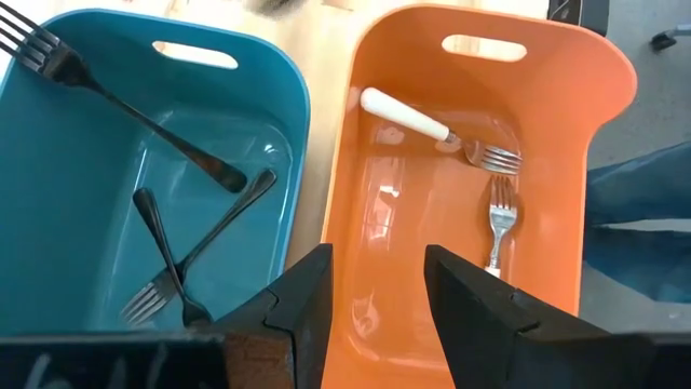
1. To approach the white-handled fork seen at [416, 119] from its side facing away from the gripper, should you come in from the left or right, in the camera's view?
right
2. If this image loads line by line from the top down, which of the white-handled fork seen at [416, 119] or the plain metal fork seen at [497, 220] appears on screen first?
the white-handled fork
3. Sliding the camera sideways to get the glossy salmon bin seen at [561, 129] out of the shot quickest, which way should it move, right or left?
left
